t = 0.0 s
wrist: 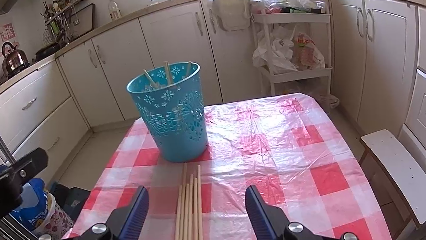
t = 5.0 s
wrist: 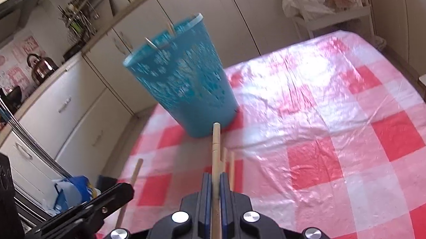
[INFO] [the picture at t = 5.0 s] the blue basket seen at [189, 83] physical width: 10.5 centimeters
